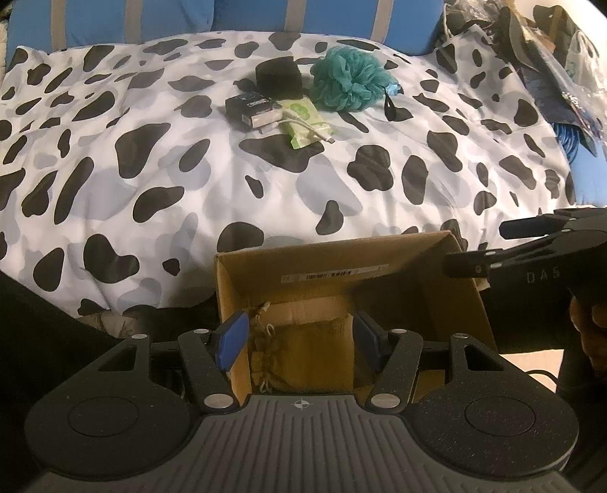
Input: How far off is the open cardboard box at (x=470, y=303) from whoever took this picture in inches?
Output: 11 inches.
Input: The flat black carton at (x=252, y=110) — depth in inches?
Output: 13 inches.
Input: what is distance of the soft tan drawstring pouch at (x=304, y=352) to the camera
[inches]
Output: 13 inches.
Input: Could you estimate how far the dark squarish block at (x=279, y=75) is from the camera in inches?
Output: 14 inches.
Input: Looking at this photo, is the rumpled cow-print duvet at (x=151, y=182) or the green crinkly wipes packet at (x=305, y=109) farther from where the picture was taken?
Output: The green crinkly wipes packet.
Input: Compare the depth of the spot at (x=363, y=102) and the spot at (x=389, y=251). Which is farther?
Output: The spot at (x=363, y=102).
